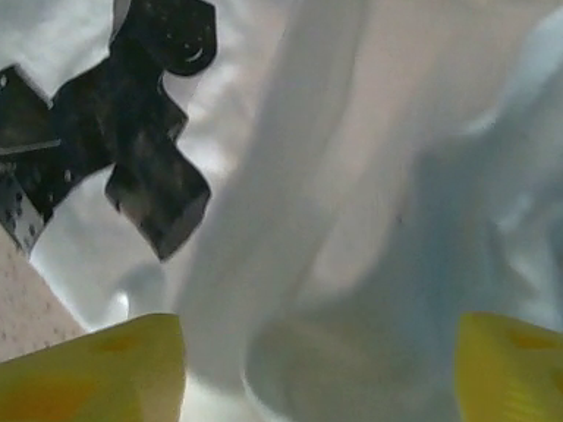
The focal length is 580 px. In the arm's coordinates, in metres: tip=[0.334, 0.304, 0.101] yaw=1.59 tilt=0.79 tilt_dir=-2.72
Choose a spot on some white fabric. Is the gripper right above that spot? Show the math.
White fabric: at (486, 93)
Spot straight below the gripper: (419, 313)
Gap right in the picture ≈ 0.023 m
Gap up in the picture ≈ 0.064 m
Picture right, in the arm's axes = (cos(yaw), sin(yaw)) = (cos(1.59), sin(1.59)) = (-0.019, 1.000)
Picture up, in the arm's axes = (-sin(yaw), cos(yaw)) = (-1.000, -0.019)
Move = gap right × picture right + gap up × picture up = 0.023 × (-0.019, 1.000) + 0.064 × (-1.000, -0.019) = (-0.064, 0.022) m
Target = tip + move = (0.334, 0.304) + (-0.064, 0.022) = (0.270, 0.326) m
Distance to move = √((-0.064)² + 0.022²) = 0.068 m
Lined up (within 0.02 m)? 0.068 ≥ 0.02, so no
